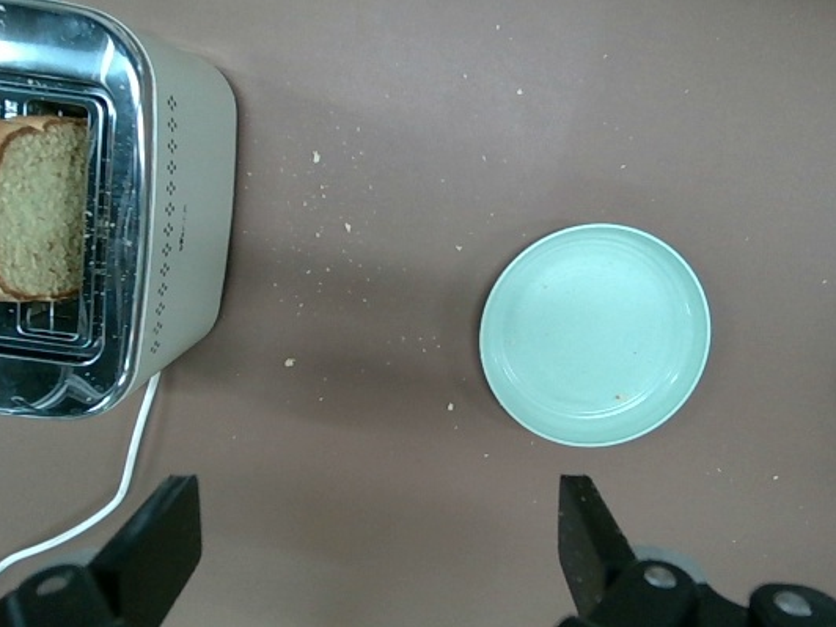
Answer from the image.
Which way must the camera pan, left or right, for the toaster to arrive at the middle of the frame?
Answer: left
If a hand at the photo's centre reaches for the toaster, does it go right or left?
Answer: left
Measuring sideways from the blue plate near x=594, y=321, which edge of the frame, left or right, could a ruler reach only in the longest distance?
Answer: left
